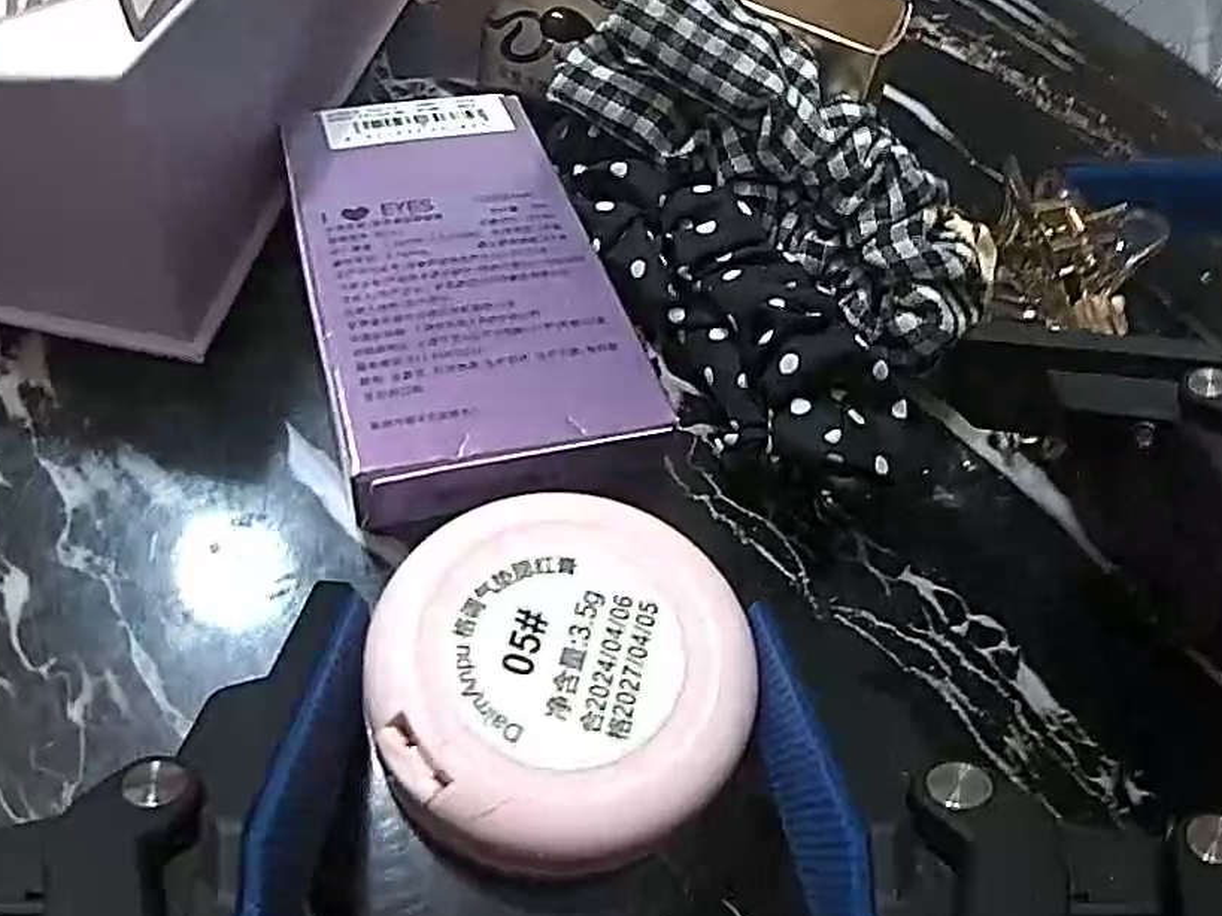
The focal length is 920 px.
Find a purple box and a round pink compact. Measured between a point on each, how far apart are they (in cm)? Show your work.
Purple box: at (481, 354), depth: about 14.0 cm
Round pink compact: at (555, 670), depth: about 10.4 cm
Difference across the image: about 3.9 cm
Depth difference = 14.0 - 10.4 = 3.6 cm
Total distance = sqrt(difference across the image^2 + depth difference^2) = sqrt(3.9^2 + 3.6^2) = 5.3 cm
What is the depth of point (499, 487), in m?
0.14
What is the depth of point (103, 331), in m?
0.15
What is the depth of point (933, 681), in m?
0.13
